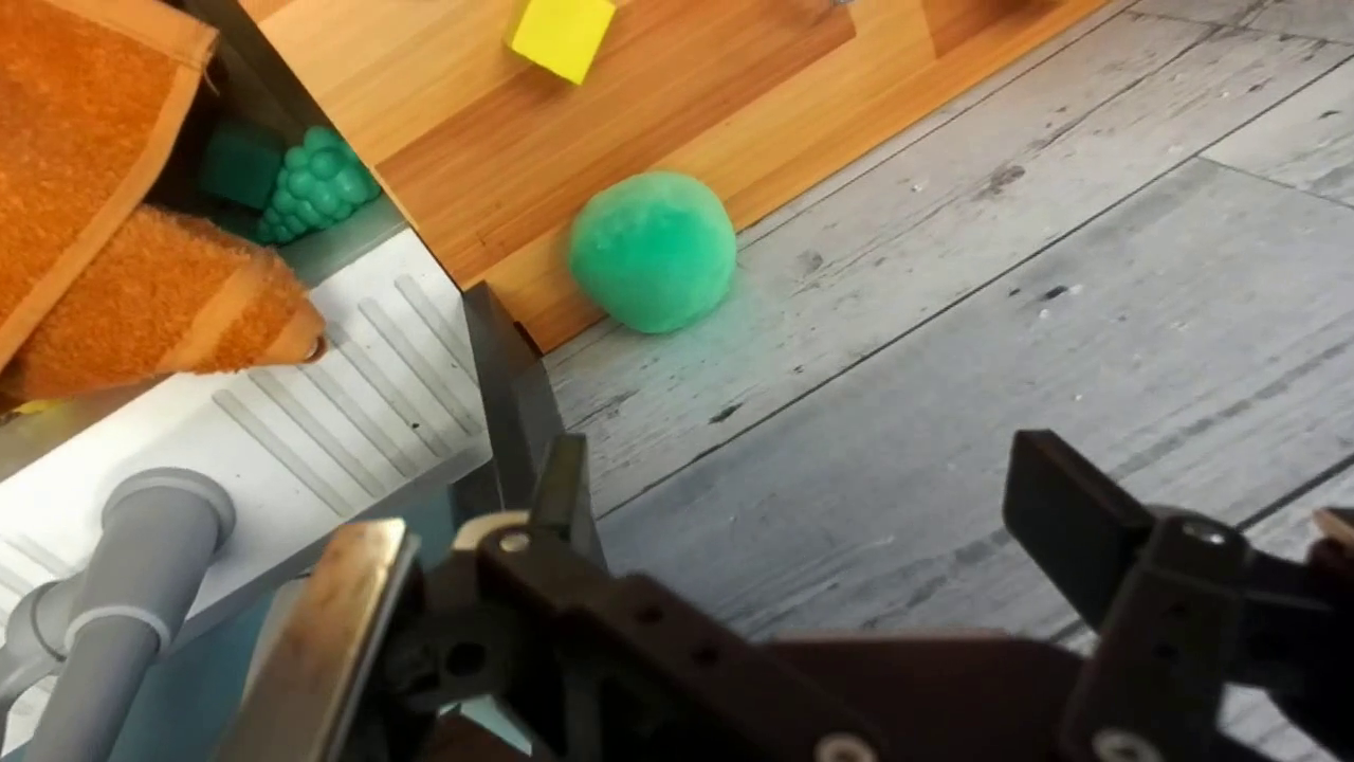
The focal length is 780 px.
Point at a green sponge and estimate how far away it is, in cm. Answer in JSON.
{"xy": [651, 241], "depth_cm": 31.6}
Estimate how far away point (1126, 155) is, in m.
0.279
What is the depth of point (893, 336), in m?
0.270
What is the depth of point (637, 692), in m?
0.085
